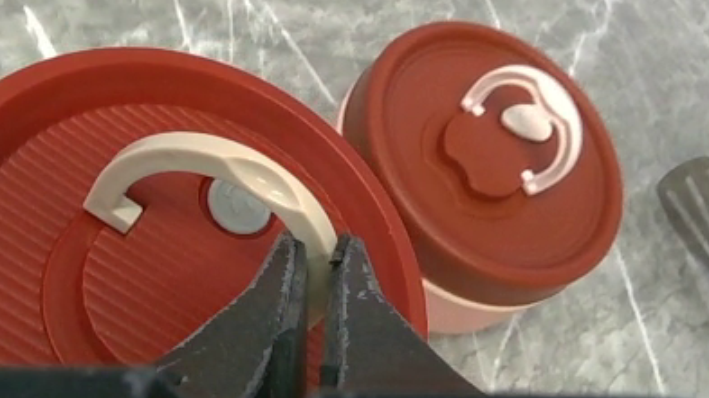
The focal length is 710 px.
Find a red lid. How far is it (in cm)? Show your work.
Position in the image: (498, 242)
Endpoints: (417, 29), (562, 284)
Apparent span = sqrt((562 - 417)^2 + (284 - 29)^2) = 293 px
Actual span: about 11.0 cm
Distance from the camera = focal length * actual span / apparent span = 710 * 11.0 / 293 = 26.7 cm
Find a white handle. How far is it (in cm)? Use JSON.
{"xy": [226, 161], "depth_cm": 13.5}
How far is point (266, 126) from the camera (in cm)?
18.5
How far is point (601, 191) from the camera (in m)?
0.280
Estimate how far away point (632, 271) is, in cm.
36.9
